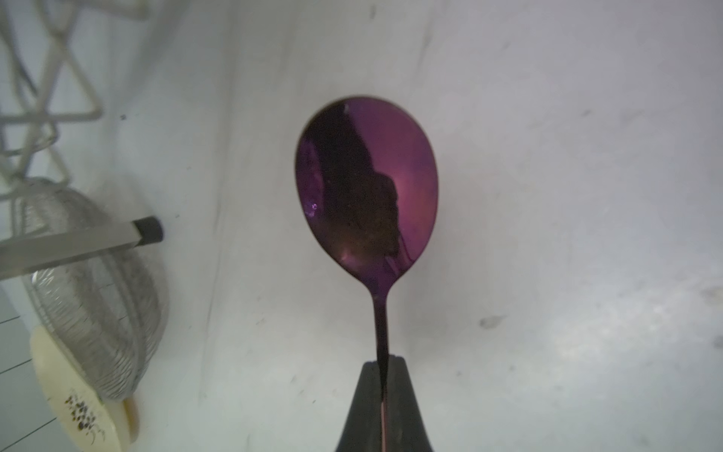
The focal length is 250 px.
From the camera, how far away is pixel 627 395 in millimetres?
78

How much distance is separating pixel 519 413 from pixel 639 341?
1.76 inches

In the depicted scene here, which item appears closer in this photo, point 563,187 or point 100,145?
point 563,187

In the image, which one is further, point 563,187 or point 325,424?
point 325,424

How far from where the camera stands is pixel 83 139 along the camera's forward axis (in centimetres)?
14.6

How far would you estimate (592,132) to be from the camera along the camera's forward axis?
0.066 metres

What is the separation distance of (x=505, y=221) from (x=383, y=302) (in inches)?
1.79

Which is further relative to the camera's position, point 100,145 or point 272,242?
point 100,145

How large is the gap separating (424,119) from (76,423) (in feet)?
1.259

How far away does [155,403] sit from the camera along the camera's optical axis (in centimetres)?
20.0

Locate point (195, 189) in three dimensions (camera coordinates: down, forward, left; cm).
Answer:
(-1.6, 12.4, 8.4)

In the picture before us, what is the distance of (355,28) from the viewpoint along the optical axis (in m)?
0.080

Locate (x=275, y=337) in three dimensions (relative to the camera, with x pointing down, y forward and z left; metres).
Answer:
(0.054, 0.129, 0.047)

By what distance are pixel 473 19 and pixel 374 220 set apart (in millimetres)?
59

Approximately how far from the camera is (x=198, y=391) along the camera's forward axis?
171 millimetres

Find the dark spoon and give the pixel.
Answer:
[366, 188]

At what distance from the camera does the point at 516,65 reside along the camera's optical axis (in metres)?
0.068

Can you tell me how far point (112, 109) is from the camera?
131mm
